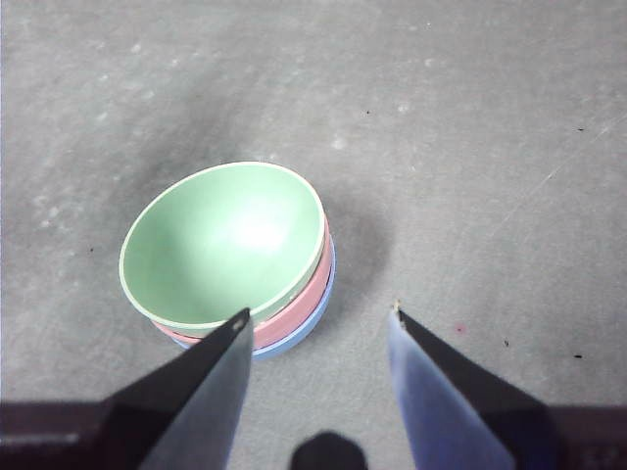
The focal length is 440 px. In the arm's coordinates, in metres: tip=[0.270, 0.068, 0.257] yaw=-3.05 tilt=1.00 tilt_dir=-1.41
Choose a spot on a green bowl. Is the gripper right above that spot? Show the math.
Green bowl: pixel (229, 240)
Spot straight below the gripper: (350, 458)
Gap right in the picture ≈ -0.100 m
Gap up in the picture ≈ 0.166 m
Picture right, in the arm's axes = (cos(yaw), sin(yaw)) = (cos(-3.05), sin(-3.05)) = (-0.996, -0.091)
Picture up, in the arm's axes = (-sin(yaw), cos(yaw)) = (0.091, -0.996)
Move = gap right × picture right + gap up × picture up = -0.100 × (-0.996, -0.091) + 0.166 × (0.091, -0.996) = (0.115, -0.156) m
Target = tip + move = (0.270, 0.068) + (0.115, -0.156) = (0.385, -0.088) m
Distance to move = √(0.115² + (-0.156)²) = 0.194 m
Lined up (within 0.02 m)? 0.194 ≥ 0.02, so no
